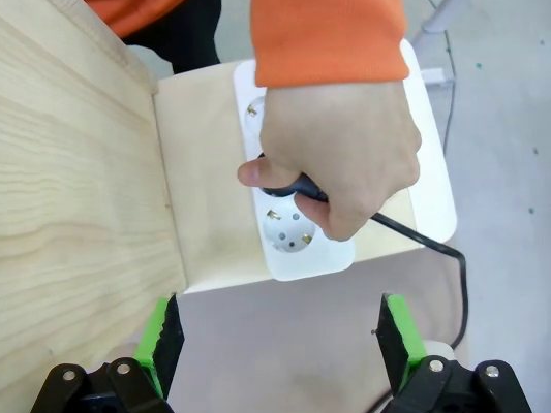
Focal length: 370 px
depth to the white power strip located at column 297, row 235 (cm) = 28
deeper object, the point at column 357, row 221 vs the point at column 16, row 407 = point at column 357, row 221
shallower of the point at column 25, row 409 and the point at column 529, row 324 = point at column 25, row 409
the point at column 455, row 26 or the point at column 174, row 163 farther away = point at column 455, row 26
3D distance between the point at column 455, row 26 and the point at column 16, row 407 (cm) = 172
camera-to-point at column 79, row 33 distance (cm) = 18
